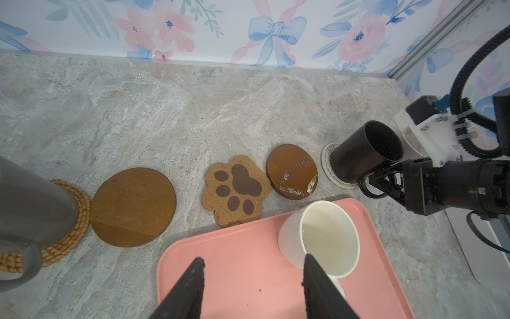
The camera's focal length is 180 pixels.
- Should the jaws be shifted right to match up with the brown round at column 132, row 205?
- No.
- fingers to the cream woven coaster at column 328, row 157 how far
I need it in mm.
- 332 mm.
- Distance from the jaw tips to the rattan coaster at column 81, row 224 along the approach axis in mm?
- 114 mm.
- whats the distance to the black cup at column 364, row 154 from the gripper fingers
I need it in mm.
- 305 mm.
- Where does the rattan coaster at column 81, row 224 sit, left or right, with respect to the gripper?
- Left.
- The paw at column 236, row 190 closer than 480 mm to the fingertips?
- Yes.
- From the wrist camera, does the cream cup at column 320, row 237 show up left or right of the gripper?
- Right.
